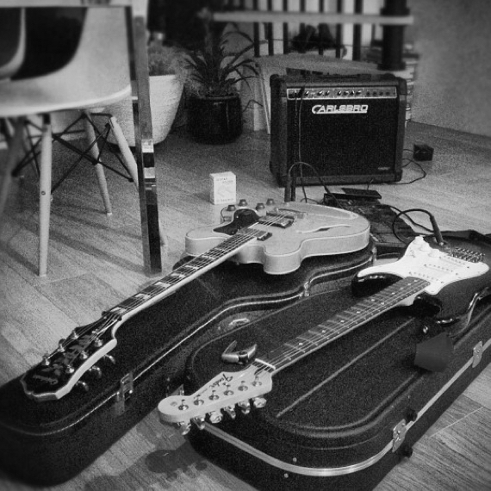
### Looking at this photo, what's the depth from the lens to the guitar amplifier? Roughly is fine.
10 feet

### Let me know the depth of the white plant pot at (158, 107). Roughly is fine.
12 feet

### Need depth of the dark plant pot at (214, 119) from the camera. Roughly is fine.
12 feet

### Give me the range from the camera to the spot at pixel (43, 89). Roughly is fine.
5 feet

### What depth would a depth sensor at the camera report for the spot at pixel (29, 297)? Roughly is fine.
8 feet

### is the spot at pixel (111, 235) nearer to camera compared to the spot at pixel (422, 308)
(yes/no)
no

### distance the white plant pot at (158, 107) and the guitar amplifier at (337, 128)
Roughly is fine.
3 feet

